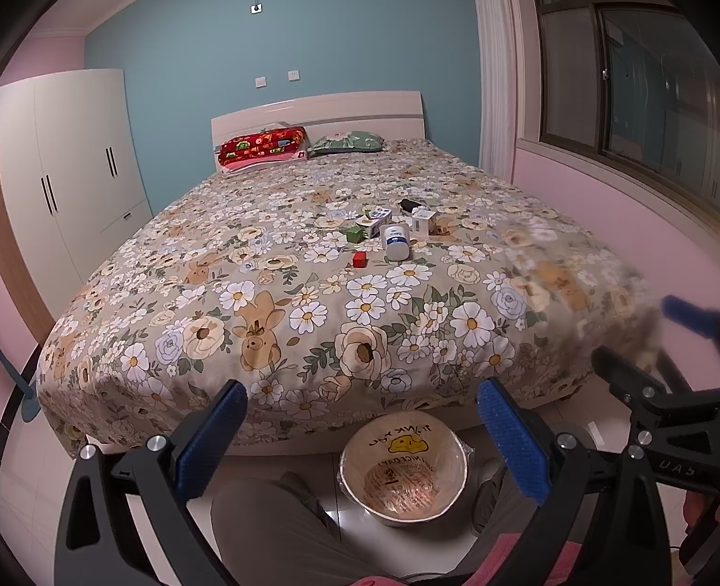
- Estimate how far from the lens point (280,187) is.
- 49.0in.
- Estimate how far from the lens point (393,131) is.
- 81.2in.
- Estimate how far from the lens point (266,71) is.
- 67.5in.
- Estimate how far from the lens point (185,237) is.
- 33.7in.
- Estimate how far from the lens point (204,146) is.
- 78.5in.
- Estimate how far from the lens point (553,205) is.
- 59.1in.
